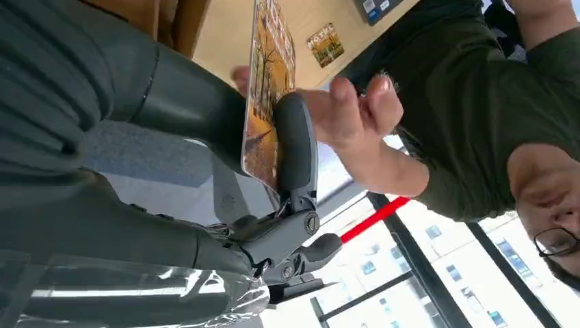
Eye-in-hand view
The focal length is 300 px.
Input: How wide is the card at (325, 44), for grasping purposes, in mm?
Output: 52 millimetres
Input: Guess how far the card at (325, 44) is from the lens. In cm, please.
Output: Maybe 53.5 centimetres.
